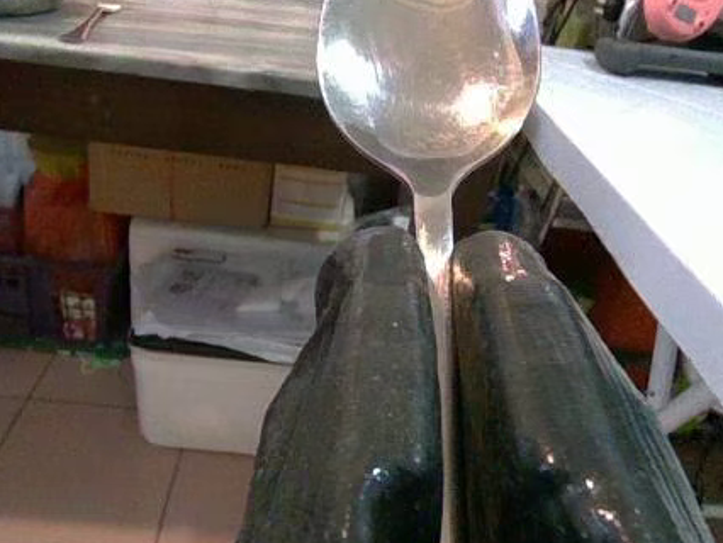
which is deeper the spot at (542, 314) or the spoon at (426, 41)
the spoon at (426, 41)
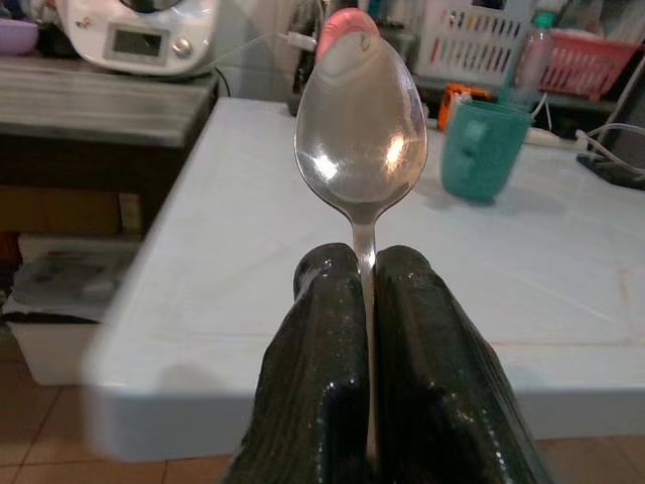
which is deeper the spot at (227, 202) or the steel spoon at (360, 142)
the spot at (227, 202)
